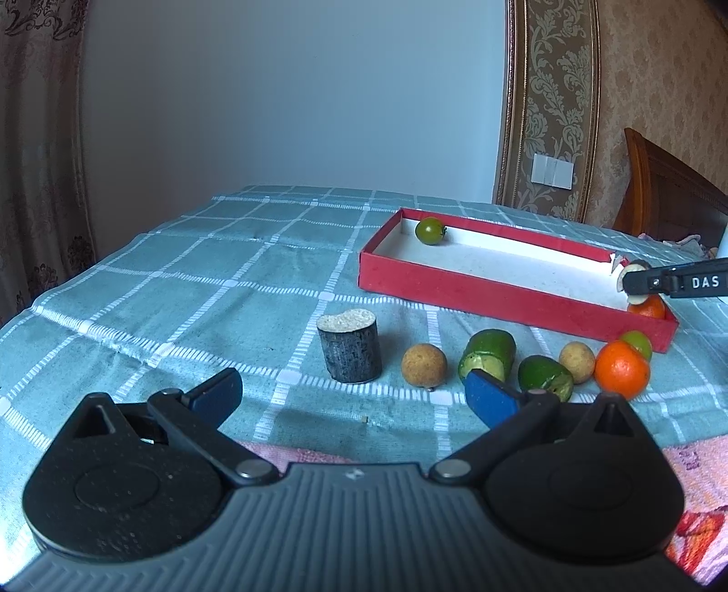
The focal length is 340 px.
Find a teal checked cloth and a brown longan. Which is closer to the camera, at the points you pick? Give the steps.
Teal checked cloth: pixel (181, 283), depth ≈ 29.3 cm
Brown longan: pixel (424, 363), depth ≈ 18.4 cm
Comparison: 18.4 < 29.3
Closer: brown longan
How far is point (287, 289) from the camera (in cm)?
29.5
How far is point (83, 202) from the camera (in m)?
0.754
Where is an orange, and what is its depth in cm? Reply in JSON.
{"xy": [621, 369], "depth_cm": 16.3}
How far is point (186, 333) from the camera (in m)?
0.223
